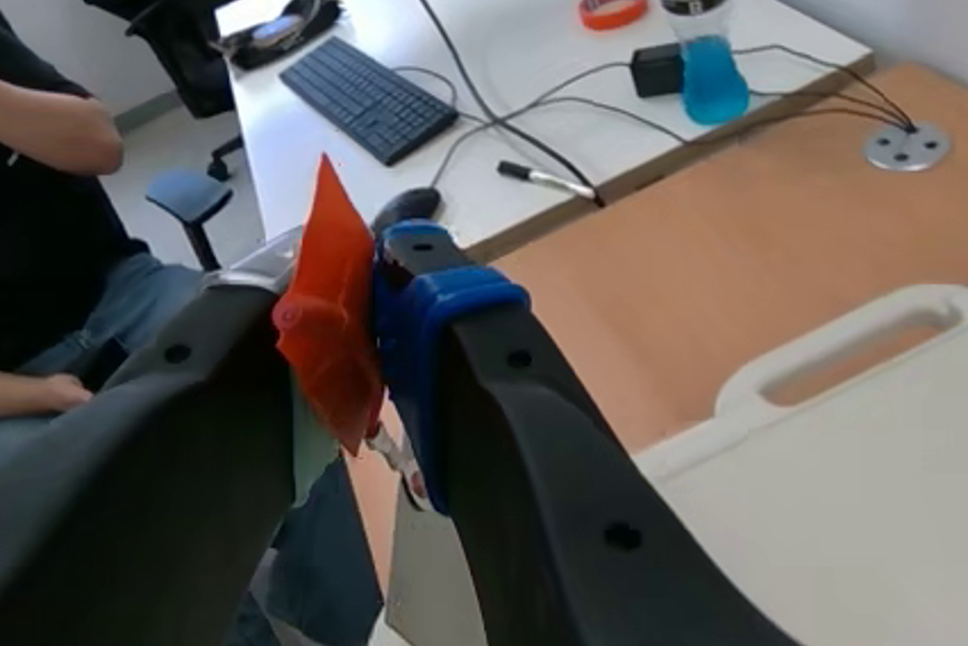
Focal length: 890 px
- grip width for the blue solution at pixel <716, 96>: 61 millimeters
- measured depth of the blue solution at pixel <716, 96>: 936 millimeters
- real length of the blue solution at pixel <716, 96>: 93 millimeters
